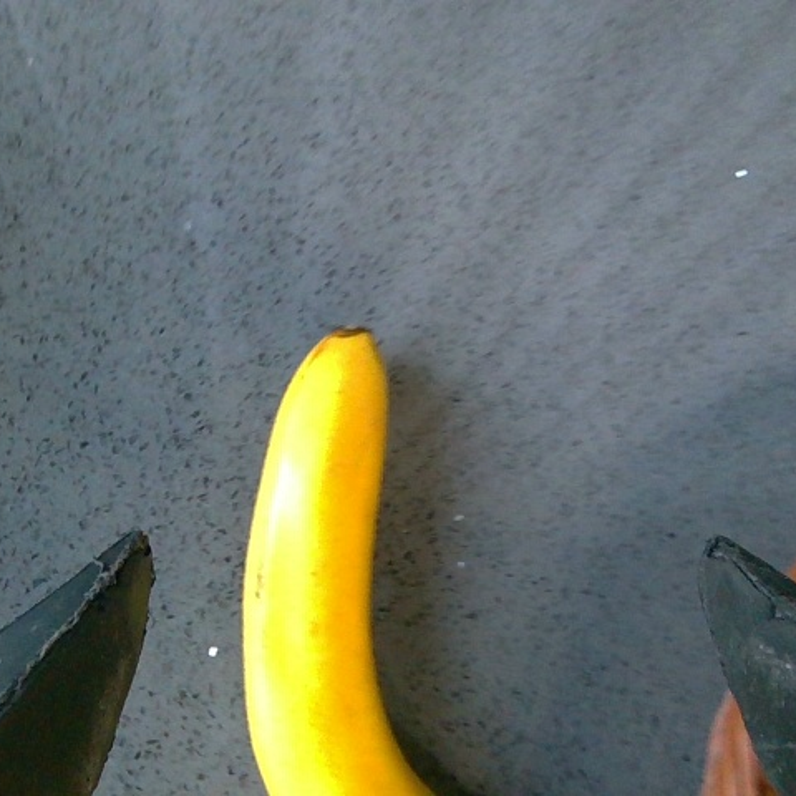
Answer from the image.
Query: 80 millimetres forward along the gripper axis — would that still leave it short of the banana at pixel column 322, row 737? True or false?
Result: false
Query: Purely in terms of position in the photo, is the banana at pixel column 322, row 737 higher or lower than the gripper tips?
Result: lower
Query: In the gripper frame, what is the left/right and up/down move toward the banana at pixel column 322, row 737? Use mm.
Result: 21 millimetres to the left, 96 millimetres down
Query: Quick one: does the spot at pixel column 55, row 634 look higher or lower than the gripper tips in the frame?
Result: lower
